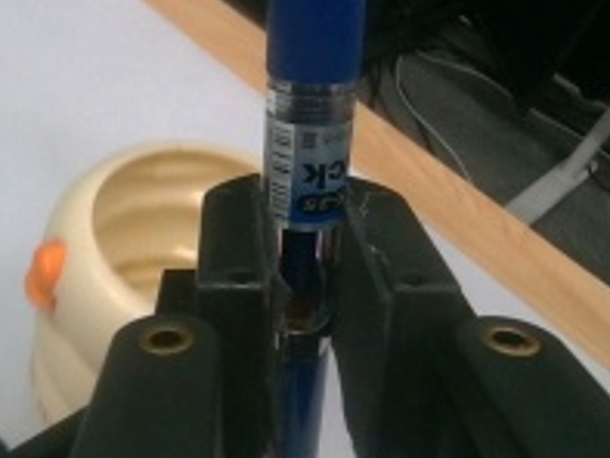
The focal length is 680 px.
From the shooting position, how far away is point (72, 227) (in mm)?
198

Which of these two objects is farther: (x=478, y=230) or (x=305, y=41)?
(x=478, y=230)

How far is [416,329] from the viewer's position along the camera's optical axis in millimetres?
74

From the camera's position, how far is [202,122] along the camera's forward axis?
1.363 ft

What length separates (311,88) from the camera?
2.86 inches

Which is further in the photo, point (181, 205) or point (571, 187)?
point (571, 187)

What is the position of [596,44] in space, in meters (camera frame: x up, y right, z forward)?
(0.433, 0.674, 1.634)

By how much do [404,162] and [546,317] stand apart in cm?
14.3

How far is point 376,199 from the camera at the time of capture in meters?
0.09

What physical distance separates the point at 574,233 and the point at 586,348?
129.4 centimetres

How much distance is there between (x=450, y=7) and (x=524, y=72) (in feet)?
1.26

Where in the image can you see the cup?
(119,249)

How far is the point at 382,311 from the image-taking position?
7.4 cm

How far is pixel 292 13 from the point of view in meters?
0.07

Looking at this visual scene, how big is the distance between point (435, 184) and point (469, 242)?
2.14 inches

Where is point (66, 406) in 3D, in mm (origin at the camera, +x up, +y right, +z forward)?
(-59, -79, 218)

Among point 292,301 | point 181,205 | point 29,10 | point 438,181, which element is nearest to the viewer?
point 292,301

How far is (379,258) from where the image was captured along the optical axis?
8.0 centimetres
